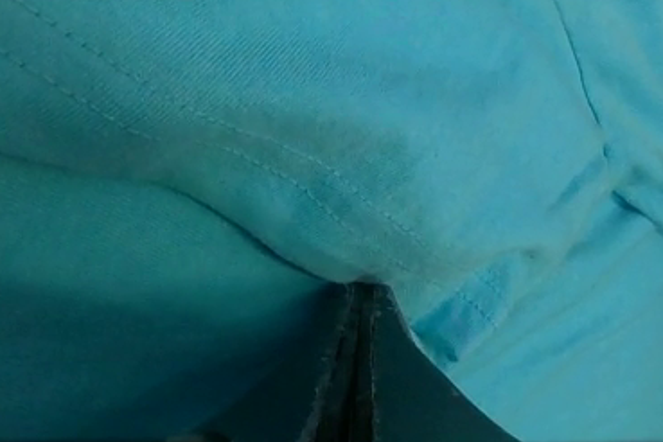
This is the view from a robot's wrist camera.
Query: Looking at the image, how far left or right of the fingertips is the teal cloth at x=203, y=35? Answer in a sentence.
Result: The left/right displacement of the teal cloth at x=203, y=35 relative to the tool tip is 22 mm to the left.
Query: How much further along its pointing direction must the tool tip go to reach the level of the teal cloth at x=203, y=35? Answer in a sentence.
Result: The axial distance from the jaws to the teal cloth at x=203, y=35 is 6 mm.
